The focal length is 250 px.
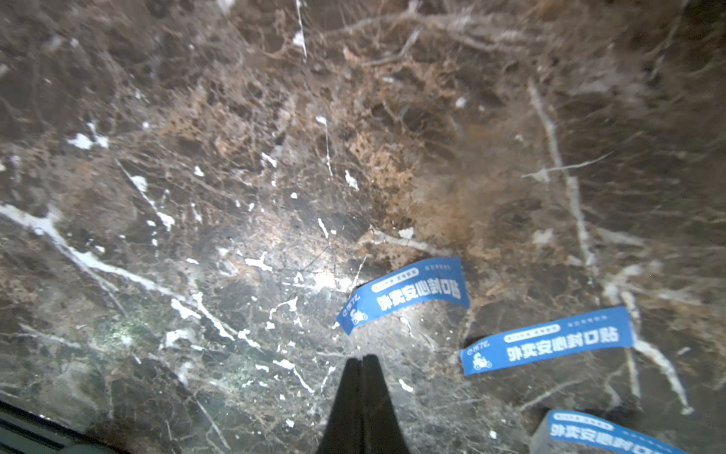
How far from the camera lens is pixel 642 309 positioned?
0.389 feet

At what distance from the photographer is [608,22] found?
94 mm

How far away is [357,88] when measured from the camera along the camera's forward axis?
111 millimetres

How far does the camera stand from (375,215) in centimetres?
12.4

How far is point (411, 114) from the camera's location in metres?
0.111

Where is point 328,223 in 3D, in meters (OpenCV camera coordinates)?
(-0.017, -0.001, 0.128)

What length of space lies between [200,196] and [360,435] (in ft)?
0.418

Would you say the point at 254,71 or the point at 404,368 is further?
the point at 404,368

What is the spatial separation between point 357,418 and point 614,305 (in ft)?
0.434

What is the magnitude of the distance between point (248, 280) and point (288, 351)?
1.85 inches

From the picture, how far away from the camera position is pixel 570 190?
11.0 centimetres

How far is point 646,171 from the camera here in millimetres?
104

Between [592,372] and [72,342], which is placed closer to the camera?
[592,372]

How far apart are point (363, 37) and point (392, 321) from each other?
0.127 meters

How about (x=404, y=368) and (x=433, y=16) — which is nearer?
(x=433, y=16)

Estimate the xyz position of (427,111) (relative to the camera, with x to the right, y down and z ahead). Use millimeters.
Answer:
(28, -46, 110)

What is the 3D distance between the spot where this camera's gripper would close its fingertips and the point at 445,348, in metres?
0.062

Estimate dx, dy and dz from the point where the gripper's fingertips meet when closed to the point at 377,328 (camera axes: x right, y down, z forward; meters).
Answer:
(0.008, 0.002, 0.045)

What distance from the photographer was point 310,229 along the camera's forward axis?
0.428 ft

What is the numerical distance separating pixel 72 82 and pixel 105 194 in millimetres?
53

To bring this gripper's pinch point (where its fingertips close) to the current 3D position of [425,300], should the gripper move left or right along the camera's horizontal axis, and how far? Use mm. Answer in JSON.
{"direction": "right", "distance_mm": 32}

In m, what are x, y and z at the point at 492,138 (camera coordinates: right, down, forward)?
(0.056, -0.035, 0.109)

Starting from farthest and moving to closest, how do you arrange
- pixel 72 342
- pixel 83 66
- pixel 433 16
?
pixel 72 342 → pixel 83 66 → pixel 433 16

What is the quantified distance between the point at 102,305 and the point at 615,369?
0.297m

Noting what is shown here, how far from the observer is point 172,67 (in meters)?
0.120

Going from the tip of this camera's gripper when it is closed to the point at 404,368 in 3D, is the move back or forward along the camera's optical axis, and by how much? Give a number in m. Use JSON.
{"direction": "forward", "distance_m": 0.049}

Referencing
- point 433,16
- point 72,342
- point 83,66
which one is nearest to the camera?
point 433,16
